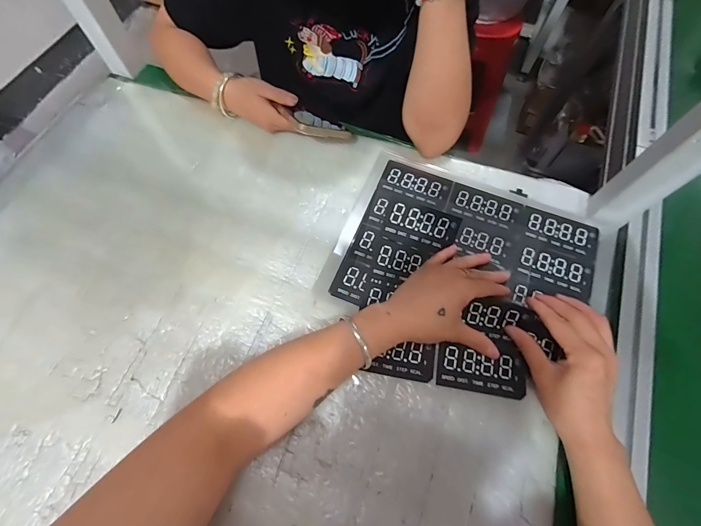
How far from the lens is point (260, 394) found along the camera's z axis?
298 mm

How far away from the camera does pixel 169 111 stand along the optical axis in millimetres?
520

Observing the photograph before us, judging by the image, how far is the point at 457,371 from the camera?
363 millimetres

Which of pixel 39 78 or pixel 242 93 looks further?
pixel 39 78

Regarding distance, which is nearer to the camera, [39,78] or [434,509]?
[434,509]

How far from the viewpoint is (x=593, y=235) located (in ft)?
1.400

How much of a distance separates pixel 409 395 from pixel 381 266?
0.473 feet

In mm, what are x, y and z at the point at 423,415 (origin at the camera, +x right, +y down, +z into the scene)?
(75, 157, 350)

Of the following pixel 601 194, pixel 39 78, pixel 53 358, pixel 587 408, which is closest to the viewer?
pixel 587 408

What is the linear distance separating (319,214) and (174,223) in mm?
186

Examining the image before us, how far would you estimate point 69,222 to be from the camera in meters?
0.431

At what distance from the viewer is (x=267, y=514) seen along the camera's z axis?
31.6 cm

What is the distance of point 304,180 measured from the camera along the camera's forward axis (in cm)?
46.8

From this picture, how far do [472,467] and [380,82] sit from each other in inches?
21.40

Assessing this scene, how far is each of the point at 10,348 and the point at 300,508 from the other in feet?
1.187

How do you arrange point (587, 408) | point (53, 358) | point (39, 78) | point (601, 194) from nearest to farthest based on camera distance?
point (587, 408)
point (53, 358)
point (601, 194)
point (39, 78)

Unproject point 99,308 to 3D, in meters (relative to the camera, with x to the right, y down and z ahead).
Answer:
(-0.289, 0.052, 0.391)

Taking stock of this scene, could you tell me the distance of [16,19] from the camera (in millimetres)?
1379

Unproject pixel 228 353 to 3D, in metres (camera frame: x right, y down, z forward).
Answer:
(-0.134, 0.099, 0.371)

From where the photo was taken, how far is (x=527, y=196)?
45.5 cm

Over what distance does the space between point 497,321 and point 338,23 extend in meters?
0.496

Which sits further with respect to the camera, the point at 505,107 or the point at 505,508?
the point at 505,107

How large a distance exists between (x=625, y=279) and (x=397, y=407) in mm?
326
